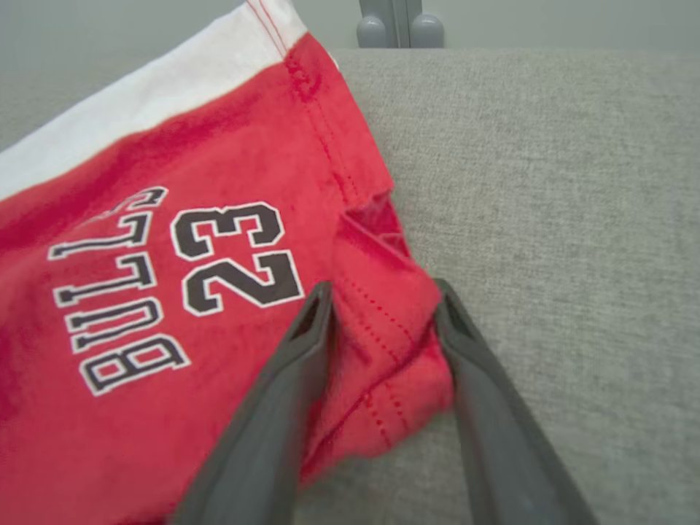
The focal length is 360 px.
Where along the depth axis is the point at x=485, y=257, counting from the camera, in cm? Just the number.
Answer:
11.9
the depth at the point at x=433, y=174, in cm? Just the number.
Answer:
14.3
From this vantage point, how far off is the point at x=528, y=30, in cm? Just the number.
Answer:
38.4
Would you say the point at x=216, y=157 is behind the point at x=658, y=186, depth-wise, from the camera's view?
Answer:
Yes.
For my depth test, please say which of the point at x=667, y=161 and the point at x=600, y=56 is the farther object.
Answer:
point at x=600, y=56
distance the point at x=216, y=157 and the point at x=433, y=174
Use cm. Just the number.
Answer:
9.1
